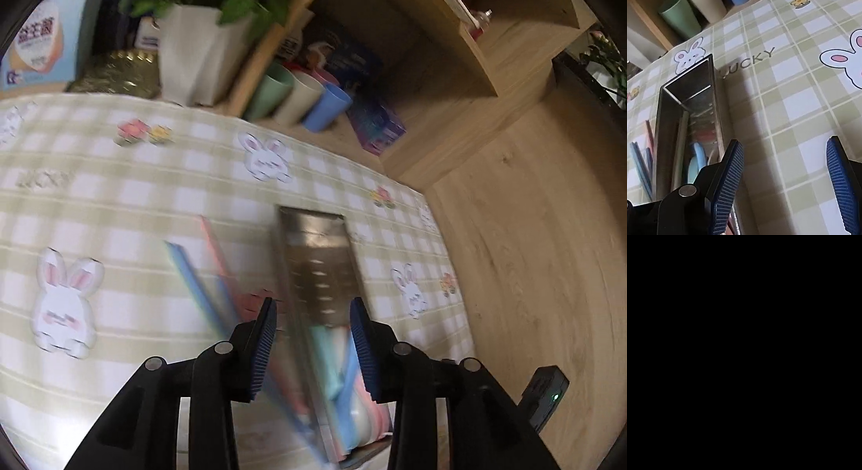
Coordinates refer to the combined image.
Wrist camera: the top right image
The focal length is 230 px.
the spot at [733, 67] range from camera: 34.1 centimetres
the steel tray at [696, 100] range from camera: 34.0 centimetres
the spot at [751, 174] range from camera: 22.4 centimetres
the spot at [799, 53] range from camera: 28.6 centimetres
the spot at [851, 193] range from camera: 7.7 centimetres
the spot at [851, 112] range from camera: 20.4 centimetres
